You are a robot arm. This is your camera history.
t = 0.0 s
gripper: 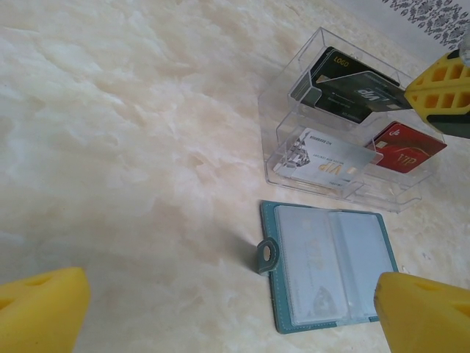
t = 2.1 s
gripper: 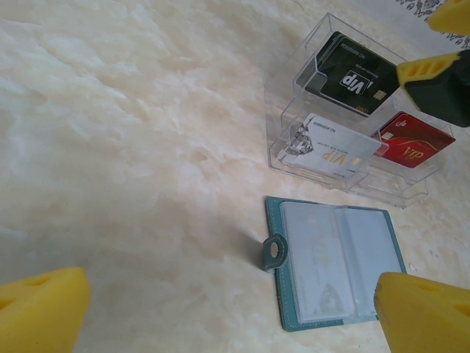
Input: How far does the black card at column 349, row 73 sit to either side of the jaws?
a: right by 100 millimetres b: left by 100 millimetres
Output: a
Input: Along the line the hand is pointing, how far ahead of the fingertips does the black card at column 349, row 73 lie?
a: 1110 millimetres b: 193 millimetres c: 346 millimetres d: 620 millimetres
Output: b
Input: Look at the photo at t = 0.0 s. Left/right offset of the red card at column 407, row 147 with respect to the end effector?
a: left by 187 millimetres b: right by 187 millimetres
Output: b
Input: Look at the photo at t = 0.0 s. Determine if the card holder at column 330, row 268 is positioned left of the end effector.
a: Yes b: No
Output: b
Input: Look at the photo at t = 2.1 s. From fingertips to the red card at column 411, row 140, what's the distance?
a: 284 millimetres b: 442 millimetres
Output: a
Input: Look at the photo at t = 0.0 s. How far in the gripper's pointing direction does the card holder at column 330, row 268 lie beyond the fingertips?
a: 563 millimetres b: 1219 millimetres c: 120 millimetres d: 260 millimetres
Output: c
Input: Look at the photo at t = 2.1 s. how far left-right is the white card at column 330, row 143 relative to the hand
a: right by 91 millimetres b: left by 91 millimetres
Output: a
